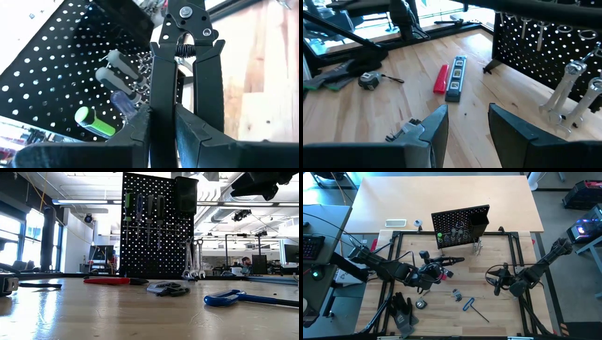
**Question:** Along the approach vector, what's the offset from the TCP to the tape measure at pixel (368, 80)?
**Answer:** Approximately 32.7 cm.

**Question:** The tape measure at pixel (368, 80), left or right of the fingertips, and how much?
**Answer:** Left 27.0 cm.

